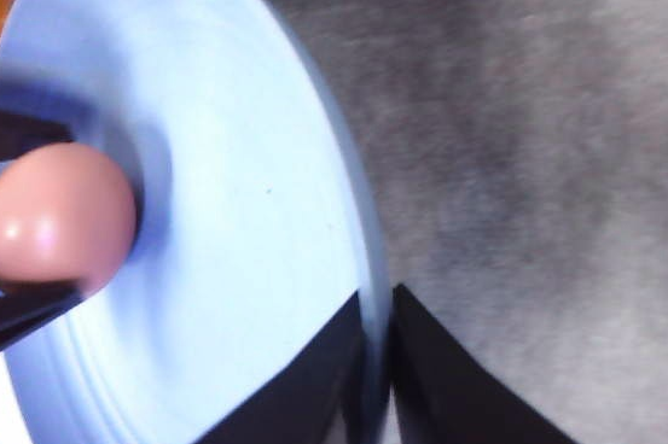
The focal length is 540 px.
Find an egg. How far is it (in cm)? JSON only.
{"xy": [59, 209], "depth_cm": 17.0}
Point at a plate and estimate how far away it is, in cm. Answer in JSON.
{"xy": [140, 42], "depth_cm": 17.0}
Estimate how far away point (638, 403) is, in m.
0.150
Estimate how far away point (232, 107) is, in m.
0.153
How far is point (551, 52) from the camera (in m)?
0.166
